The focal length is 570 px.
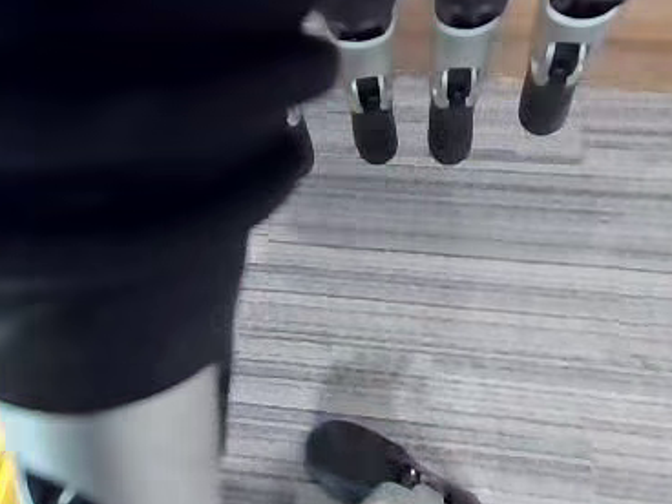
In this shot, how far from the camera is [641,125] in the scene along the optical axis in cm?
66.2

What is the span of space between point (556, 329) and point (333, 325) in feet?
0.772

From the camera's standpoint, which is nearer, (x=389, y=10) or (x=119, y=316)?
(x=119, y=316)

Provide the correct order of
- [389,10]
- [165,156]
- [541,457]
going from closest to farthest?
[165,156]
[389,10]
[541,457]

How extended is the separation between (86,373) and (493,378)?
562 mm

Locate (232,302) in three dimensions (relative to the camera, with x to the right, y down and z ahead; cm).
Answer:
(-1.4, 0.7, 7.9)

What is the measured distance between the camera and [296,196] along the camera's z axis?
0.691 meters

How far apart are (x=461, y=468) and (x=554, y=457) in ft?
0.296

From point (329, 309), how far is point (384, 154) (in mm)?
455

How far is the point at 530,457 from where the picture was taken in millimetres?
554

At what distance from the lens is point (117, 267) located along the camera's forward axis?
6.2 cm

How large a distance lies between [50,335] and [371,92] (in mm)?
116

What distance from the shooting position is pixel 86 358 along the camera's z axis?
2.68 inches

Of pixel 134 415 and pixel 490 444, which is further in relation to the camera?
pixel 490 444

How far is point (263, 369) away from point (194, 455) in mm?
547

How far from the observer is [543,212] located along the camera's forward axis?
0.642 m

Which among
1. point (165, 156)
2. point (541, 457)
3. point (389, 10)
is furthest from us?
point (541, 457)

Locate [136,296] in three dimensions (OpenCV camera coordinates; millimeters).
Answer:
(-22, 5, 65)

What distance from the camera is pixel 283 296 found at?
64.8 centimetres

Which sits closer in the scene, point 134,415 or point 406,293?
point 134,415

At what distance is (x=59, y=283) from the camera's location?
0.201ft

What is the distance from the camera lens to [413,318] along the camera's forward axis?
0.618 m

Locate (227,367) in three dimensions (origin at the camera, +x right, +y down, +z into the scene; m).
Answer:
(-0.016, 0.017, 0.085)
